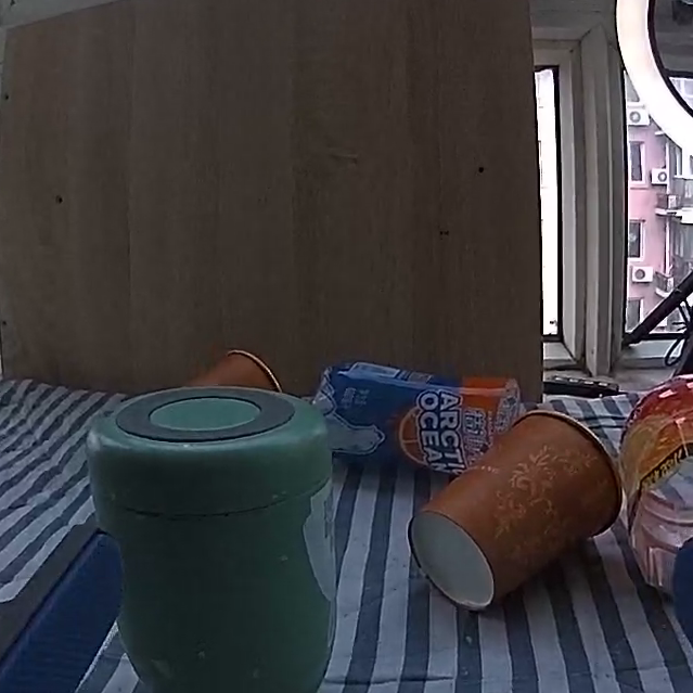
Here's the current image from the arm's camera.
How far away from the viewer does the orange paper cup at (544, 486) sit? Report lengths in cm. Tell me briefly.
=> Somewhere near 28.5 centimeters.
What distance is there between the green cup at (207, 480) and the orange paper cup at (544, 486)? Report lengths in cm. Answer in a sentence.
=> It comes to 16.7 centimeters.
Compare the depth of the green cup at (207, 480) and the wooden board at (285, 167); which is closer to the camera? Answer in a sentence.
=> The closer one is the green cup.
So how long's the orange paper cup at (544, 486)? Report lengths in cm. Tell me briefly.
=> Somewhere around 10.1 centimeters.
